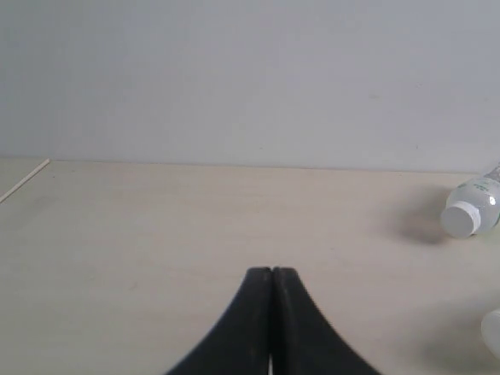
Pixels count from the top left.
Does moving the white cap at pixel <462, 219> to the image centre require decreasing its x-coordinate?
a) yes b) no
a)
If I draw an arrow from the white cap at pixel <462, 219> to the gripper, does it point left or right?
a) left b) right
a)
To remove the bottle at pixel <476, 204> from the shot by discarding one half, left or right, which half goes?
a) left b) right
b)
